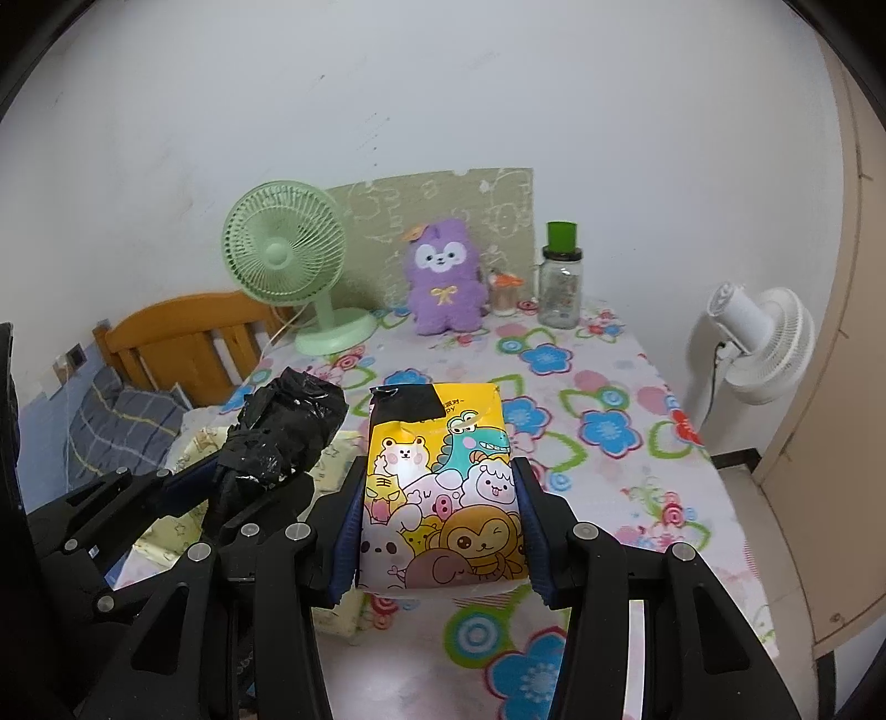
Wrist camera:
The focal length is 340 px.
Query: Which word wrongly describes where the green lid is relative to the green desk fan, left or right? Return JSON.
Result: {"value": "left"}
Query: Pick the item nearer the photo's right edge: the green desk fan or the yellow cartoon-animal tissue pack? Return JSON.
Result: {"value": "the yellow cartoon-animal tissue pack"}
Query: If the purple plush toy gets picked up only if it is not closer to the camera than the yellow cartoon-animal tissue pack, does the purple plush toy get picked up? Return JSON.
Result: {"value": "yes"}
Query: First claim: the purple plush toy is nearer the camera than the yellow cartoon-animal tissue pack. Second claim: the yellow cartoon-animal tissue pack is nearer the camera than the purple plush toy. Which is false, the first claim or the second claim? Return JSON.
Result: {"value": "the first claim"}
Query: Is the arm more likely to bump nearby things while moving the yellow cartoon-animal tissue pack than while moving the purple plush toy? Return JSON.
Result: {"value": "no"}
